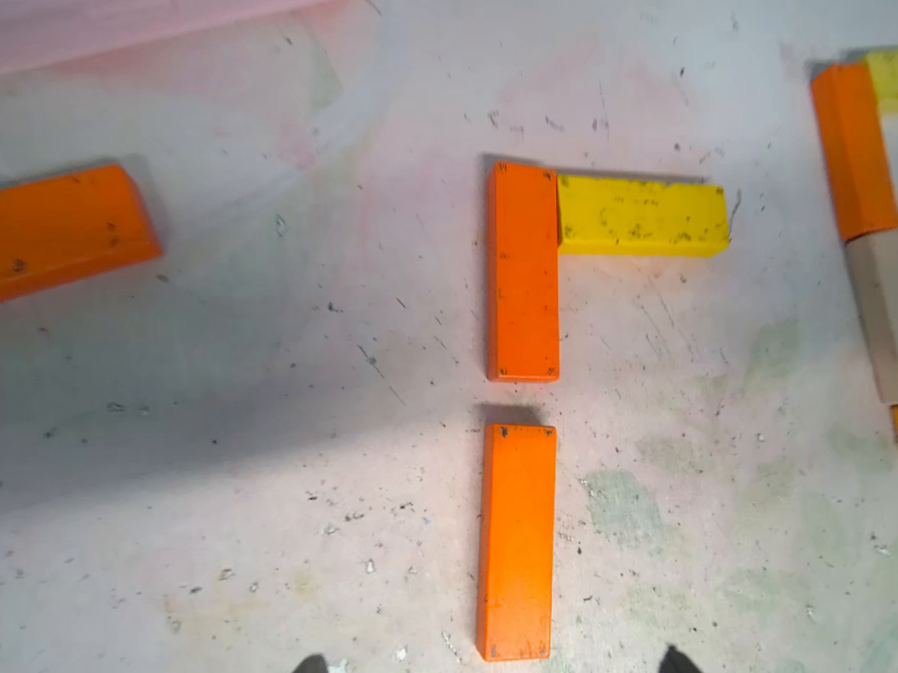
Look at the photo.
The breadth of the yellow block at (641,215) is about 3.2 cm.
